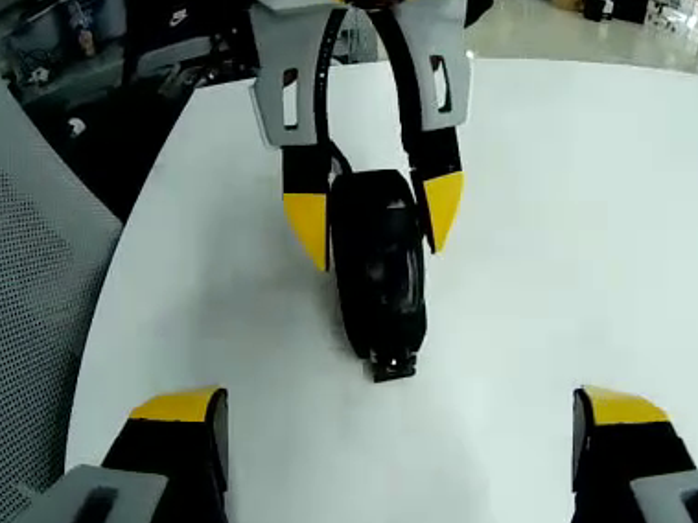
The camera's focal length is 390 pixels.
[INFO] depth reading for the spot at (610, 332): 8 inches
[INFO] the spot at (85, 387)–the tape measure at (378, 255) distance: 9 inches
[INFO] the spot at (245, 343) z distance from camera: 9 inches
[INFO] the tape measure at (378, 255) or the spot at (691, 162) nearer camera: the tape measure at (378, 255)
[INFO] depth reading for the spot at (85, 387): 9 inches
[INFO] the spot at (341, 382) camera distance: 9 inches
